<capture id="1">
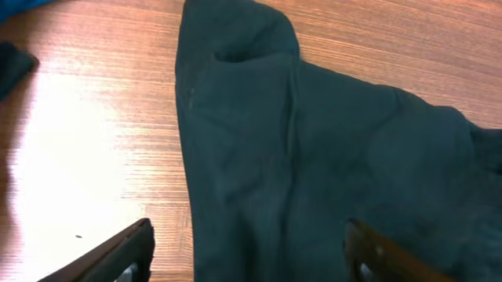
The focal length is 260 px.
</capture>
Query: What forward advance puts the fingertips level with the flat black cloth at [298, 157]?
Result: 5.8 inches
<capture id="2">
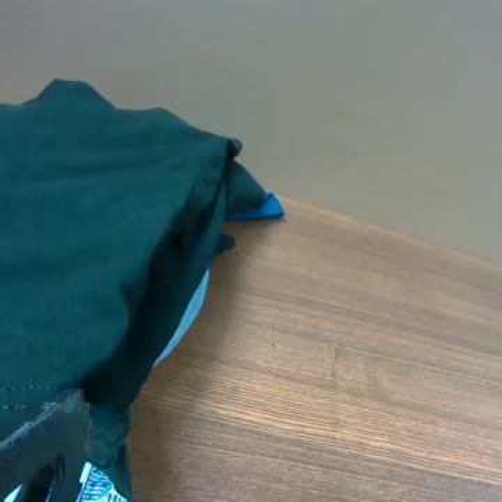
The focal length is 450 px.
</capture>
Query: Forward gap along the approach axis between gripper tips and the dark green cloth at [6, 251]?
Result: 5.0 inches
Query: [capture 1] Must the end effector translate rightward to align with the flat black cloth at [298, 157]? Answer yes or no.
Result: yes
